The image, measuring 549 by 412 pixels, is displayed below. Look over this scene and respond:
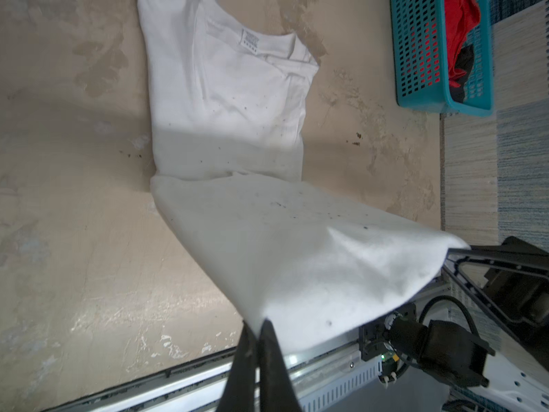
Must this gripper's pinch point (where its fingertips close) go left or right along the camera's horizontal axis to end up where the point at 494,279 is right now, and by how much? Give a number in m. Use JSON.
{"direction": "right", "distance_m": 0.204}

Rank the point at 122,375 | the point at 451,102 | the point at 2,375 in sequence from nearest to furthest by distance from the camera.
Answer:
the point at 2,375, the point at 122,375, the point at 451,102

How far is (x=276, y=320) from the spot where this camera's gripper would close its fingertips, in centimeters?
0.9

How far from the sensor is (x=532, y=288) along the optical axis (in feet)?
0.66

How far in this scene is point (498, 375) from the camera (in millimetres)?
381

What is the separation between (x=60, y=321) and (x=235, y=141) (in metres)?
0.26

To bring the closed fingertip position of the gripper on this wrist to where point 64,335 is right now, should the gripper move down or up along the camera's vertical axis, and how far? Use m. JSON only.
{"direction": "down", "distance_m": 0.069}

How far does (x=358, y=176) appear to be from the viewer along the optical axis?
1.518 ft

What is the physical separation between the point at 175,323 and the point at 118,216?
0.13 meters

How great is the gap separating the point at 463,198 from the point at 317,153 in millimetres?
518

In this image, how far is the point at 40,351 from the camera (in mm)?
201

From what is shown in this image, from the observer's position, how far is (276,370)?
6.9cm

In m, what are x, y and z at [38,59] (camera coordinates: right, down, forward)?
(-0.221, -0.128, 0.196)

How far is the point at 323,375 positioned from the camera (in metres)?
0.41

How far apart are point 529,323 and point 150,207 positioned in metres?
0.35

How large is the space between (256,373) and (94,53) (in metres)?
0.30

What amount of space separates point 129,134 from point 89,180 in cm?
6.0

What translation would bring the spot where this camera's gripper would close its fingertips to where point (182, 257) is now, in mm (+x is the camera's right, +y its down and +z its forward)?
(-105, 9, 177)

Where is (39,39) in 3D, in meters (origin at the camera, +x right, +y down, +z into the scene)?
(-0.221, -0.146, 0.196)

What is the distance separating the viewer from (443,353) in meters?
0.40

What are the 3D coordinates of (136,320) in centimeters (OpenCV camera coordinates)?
(-15.3, 11.7, 24.6)

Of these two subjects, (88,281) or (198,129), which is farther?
(198,129)

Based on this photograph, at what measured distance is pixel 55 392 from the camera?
0.21 metres

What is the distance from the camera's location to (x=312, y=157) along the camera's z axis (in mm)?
393

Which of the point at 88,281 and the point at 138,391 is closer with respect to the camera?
the point at 88,281

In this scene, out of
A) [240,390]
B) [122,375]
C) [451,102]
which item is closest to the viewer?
[240,390]

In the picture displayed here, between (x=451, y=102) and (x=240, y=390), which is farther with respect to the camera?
(x=451, y=102)
